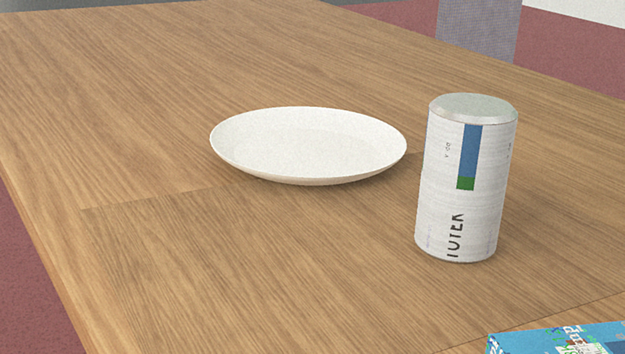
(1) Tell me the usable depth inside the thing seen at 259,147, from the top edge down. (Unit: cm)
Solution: 1.9 cm.
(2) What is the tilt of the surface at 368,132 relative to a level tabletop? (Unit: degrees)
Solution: 32°.
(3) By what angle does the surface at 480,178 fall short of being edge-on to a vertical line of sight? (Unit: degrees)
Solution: 0°.
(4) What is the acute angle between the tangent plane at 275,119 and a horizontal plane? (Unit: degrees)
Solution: 36°.
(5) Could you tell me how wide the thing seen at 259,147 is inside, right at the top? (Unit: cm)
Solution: 20.1 cm.
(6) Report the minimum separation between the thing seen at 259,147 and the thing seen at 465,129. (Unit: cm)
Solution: 8.3 cm.
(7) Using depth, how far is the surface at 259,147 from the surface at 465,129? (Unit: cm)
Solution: 29.9 cm.
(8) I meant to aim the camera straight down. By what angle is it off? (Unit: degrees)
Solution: 66°.
